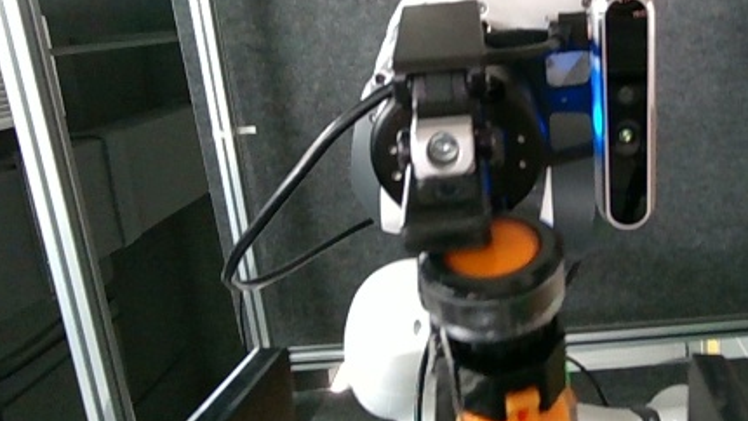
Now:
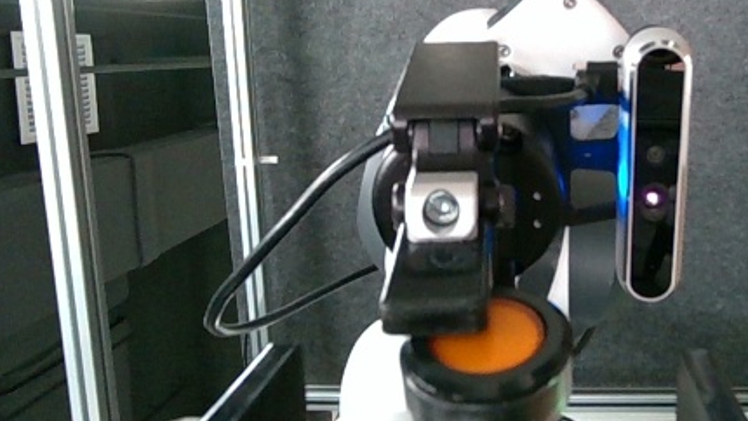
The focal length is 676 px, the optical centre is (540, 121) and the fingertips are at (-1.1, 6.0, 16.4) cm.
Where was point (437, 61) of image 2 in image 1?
[425, 21]
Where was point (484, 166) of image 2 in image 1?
[475, 111]
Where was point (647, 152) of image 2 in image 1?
[619, 92]
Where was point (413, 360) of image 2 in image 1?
[432, 271]
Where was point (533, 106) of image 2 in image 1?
[512, 57]
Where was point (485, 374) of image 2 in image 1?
[493, 277]
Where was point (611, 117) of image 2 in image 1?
[583, 64]
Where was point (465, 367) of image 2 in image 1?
[476, 273]
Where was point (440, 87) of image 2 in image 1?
[431, 43]
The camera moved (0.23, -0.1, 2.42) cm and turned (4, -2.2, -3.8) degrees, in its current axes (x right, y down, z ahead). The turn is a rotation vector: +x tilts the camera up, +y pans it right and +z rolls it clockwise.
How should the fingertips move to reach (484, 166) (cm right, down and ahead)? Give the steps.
Same point in image 1: (475, 111)
Lens distortion: small
Corrected for the turn = (475, 111) rotated by (-4, 2.2, 3.8) degrees = (500, 155)
Shift in x = 500 − 484 = 16 px
Pixels from centre = 500 − 540 = -40 px
Depth = (focal length × move right − pixels from centre × move ahead) / shift = (676 × 0.23 − (-40) × 2.42) / 16 = (155.48 − (-96.8)) / 16 = 252.28 / 16 = 15.8 cm
Right of the camera = (x − centre x) × depth / focal length = (484 − 540) × 15.8 / 676 = -1.3 cm
Down from the camera = (y − centre y) × depth / focal length = (166 − 121) × 15.8 / 676 = 1.1 cm
From the fingertips = (right, down, depth) − fingertips = (-1.3, 1.1, 15.8) − (-1.1, 6.0, 16.4) = (-0.2, -4.9, -0.6) cm
Between the fingers? no
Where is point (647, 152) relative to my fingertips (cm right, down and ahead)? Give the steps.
Same point in image 1: (619, 92)
Lens distortion: small
Corrected for the turn = (619, 92) rotated by (-4, 2.2, 3.8) degrees = (646, 145)
Shift in y = 145 − 152 = -7 px, too small to triangulate
Depth ≈ 25.5 cm
Right of the camera = (x − centre x) × depth / focal length = (647 − 540) × 25.5 / 676 = 4.0 cm
Down from the camera = (y − centre y) × depth / focal length = (152 − 121) × 25.5 / 676 = 1.2 cm
From the fingertips = (right, down, depth) − fingertips = (4.0, 1.2, 25.5) − (-1.1, 6.0, 16.4) = (5.1, -4.8, 9.1) cm
Between the fingers? no
